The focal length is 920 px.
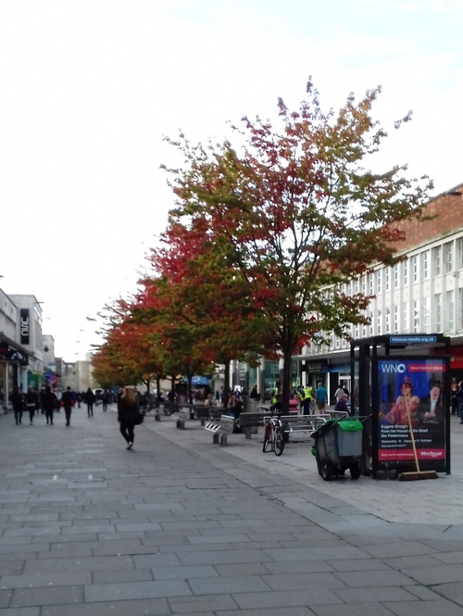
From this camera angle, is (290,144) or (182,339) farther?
(182,339)

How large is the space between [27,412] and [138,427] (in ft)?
84.1

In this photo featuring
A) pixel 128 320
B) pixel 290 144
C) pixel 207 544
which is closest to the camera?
pixel 207 544

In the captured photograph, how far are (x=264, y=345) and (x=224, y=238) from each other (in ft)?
13.0

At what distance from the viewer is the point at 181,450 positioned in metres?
22.5

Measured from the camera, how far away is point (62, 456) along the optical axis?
2034 centimetres

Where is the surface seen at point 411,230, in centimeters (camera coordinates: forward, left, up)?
(5784, -1136, 491)

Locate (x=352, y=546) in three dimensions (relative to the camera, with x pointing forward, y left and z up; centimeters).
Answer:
(891, -117, -232)

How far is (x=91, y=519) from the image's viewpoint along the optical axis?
425 inches

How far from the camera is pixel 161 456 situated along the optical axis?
20.6 meters

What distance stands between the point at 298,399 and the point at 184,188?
2607 centimetres

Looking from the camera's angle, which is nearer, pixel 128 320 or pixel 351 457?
pixel 351 457

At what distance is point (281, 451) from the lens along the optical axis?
1998cm

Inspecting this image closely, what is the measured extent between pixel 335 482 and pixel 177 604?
8.32 m

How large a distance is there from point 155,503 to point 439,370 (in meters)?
5.44

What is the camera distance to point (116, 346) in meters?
54.4

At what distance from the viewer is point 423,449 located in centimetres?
1504

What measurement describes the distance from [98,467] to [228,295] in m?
8.37

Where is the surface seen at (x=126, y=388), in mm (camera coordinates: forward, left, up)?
(22109, 2534, -1942)

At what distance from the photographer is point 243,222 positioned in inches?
951

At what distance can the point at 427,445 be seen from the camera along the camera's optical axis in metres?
15.0

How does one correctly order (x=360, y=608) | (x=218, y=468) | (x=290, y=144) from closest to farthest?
(x=360, y=608) < (x=218, y=468) < (x=290, y=144)

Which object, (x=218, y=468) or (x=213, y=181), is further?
(x=213, y=181)
